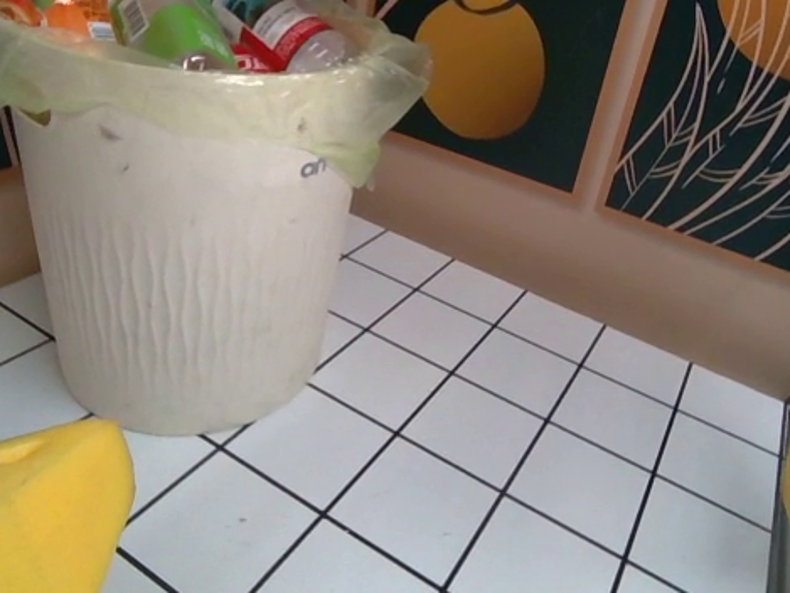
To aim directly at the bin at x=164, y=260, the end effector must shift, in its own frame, down.
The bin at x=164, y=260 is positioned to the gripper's left.
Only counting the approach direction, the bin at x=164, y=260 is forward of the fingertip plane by 0.298 metres.
